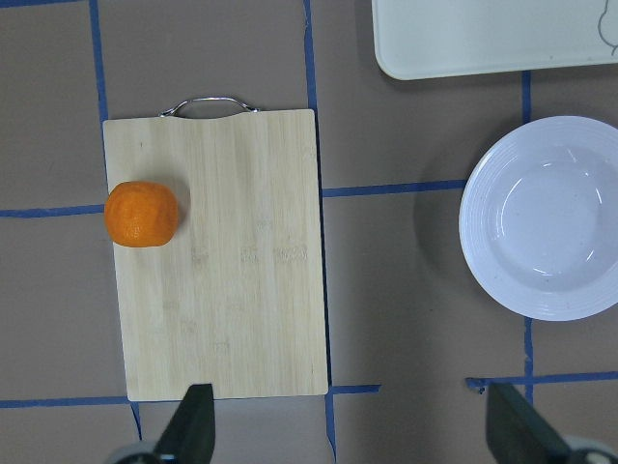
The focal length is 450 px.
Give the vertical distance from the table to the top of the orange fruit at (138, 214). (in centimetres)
roughly 8.4 centimeters
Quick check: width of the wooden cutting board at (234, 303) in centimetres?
roughly 24.1 centimeters
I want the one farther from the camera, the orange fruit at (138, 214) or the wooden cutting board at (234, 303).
the wooden cutting board
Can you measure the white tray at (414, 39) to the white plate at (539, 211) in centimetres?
roughly 23.9 centimeters
